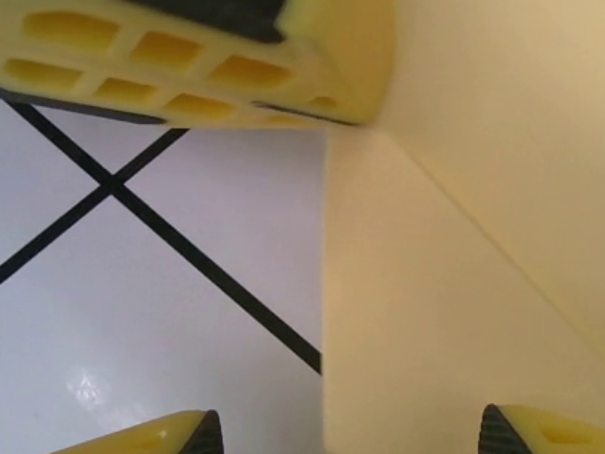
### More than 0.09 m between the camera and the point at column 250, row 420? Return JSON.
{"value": true}

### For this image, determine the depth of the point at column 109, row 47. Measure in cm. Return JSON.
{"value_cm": 7.5}

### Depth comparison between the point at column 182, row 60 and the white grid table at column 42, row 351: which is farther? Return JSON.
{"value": "white grid table at column 42, row 351"}

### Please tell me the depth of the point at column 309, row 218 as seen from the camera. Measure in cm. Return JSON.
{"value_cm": 15.2}

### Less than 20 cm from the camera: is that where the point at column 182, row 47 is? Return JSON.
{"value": true}

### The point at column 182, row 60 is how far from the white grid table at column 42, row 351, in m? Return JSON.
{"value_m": 0.085}

